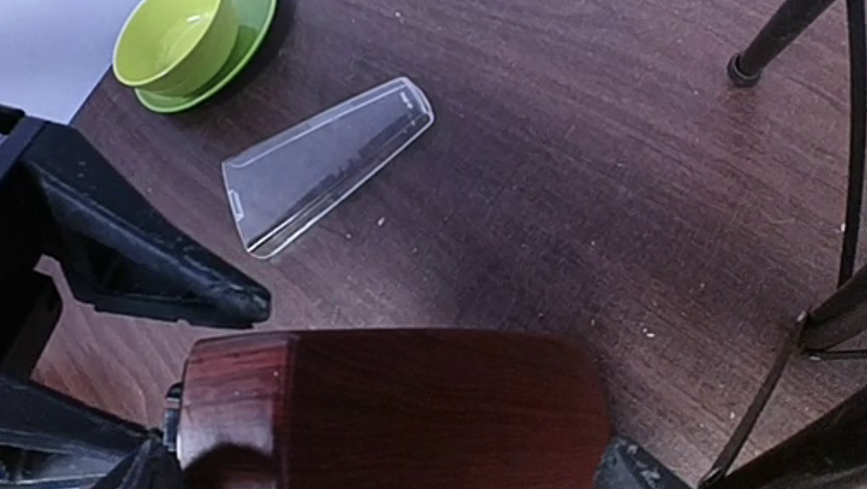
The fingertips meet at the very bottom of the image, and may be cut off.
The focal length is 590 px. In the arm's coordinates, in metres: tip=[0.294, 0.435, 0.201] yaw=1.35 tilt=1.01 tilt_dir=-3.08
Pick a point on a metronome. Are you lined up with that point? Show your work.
Metronome: pixel (403, 427)
Going straight down, the gripper lands at: (430, 476)
Error right in the image ≈ -0.003 m
Error up in the image ≈ 0.011 m
Image right, in the arm's axes = (cos(yaw), sin(yaw)) = (cos(1.35), sin(1.35)) = (0.219, 0.976)
Image up, in the arm's axes = (-sin(yaw), cos(yaw)) = (-0.976, 0.219)
Move = error right * image right + error up * image up = -0.003 * (0.219, 0.976) + 0.011 * (-0.976, 0.219) = (-0.011, -0.001) m
Target = tip + move = (0.294, 0.435) + (-0.011, -0.001) = (0.283, 0.434) m
Distance to move = sqrt((-0.011)^2 + (-0.001)^2) = 0.011 m
Lined up (within 0.02 m)? 0.011 < 0.02, so yes
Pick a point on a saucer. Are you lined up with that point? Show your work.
Saucer: pixel (258, 7)
Going straight down, the gripper lands at: (430, 476)
Error right in the image ≈ -0.175 m
Error up in the image ≈ 0.338 m
Image right, in the arm's axes = (cos(yaw), sin(yaw)) = (cos(1.35), sin(1.35)) = (0.219, 0.976)
Image up, in the arm's axes = (-sin(yaw), cos(yaw)) = (-0.976, 0.219)
Move = error right * image right + error up * image up = -0.175 * (0.219, 0.976) + 0.338 * (-0.976, 0.219) = (-0.368, -0.097) m
Target = tip + move = (0.294, 0.435) + (-0.368, -0.097) = (-0.074, 0.338) m
Distance to move = sqrt((-0.368)^2 + (-0.097)^2) = 0.381 m
Lined up (within 0.02 m)? 0.381 >= 0.02, so no
